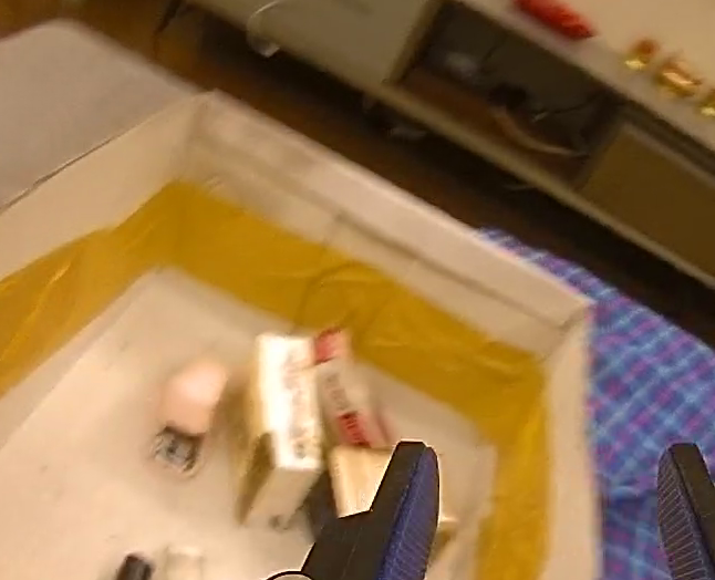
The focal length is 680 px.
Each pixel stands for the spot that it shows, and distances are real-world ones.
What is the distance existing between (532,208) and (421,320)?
1.464m

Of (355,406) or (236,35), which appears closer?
(355,406)

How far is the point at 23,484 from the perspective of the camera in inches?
10.55

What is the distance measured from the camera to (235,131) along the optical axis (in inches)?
12.79

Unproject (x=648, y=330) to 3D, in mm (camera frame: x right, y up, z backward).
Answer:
(236, -34, -523)

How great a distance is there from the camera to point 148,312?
14.61 inches

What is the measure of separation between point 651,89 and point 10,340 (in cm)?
159.4

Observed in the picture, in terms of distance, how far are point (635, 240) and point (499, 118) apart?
43.0cm

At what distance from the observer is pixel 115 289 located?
1.121 feet

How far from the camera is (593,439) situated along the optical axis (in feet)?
1.404

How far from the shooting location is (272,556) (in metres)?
0.290

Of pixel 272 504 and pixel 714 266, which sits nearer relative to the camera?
pixel 272 504

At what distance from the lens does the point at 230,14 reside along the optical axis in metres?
1.548

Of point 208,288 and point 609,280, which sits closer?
point 208,288

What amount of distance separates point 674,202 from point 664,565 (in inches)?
48.28

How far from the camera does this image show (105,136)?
48.3 centimetres

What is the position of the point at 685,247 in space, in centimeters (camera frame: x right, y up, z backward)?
(75.5, 10.1, -145.2)
